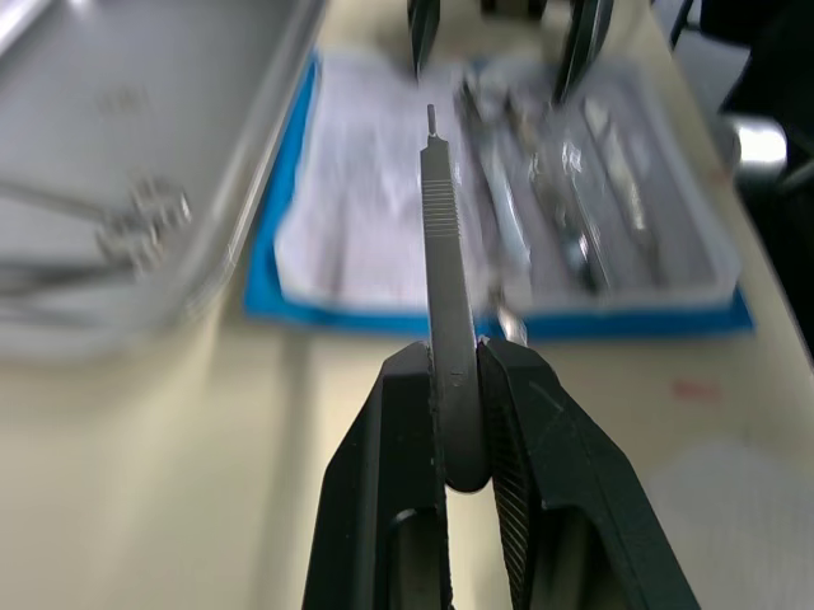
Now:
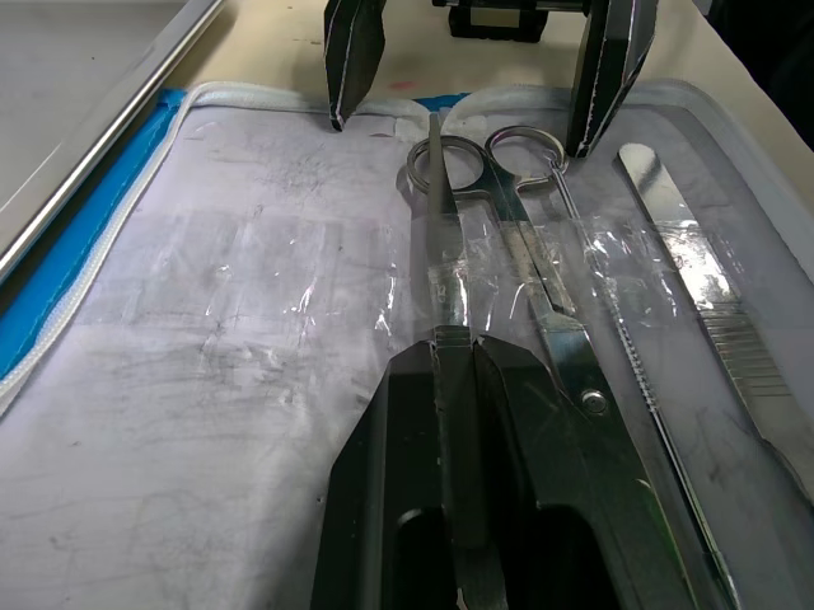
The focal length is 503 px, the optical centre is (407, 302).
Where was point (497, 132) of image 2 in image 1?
[511, 87]
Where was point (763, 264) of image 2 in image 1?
[651, 169]
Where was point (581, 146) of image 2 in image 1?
[562, 97]
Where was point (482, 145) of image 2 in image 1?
[502, 96]
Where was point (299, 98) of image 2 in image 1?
[388, 59]
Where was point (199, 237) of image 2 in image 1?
[351, 144]
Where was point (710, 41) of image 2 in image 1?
[653, 27]
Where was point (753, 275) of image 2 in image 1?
[644, 174]
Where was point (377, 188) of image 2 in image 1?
[444, 120]
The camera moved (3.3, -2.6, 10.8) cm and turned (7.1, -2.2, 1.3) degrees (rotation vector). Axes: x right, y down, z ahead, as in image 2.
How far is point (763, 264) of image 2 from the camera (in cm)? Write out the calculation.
In image 1: (651, 169)
Lens distortion: small
With the camera's turn undone = (651, 169) rotated by (-7.1, 2.2, -1.3) degrees = (666, 226)
Parallax in x = 666 - 763 = -97 px
Pixels from centre = 666 - 407 = 259 px
Depth = (focal length * move right - pixels from centre * move ahead) / parallax = (503 * 3.3 - 259 * 10.8) / (-97) = (1659.9 - 2797.2) / (-97) = -1137.3 / (-97) = 11.7 cm
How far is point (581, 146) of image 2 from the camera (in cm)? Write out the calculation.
In image 1: (562, 97)
Lens distortion: small
With the camera's turn undone = (562, 97) rotated by (-7.1, 2.2, -1.3) degrees = (573, 161)
Parallax in y = 161 - 146 = 15 px
Pixels from centre = 161 - 302 = -141 px
Depth = (focal length * move down - pixels from centre * move ahead) / parallax = (503 * (-2.6) - (-141) * 10.8) / 15 = (-1307.8 - (-1522.8)) / 15 = 215 / 15 = 14.3 cm
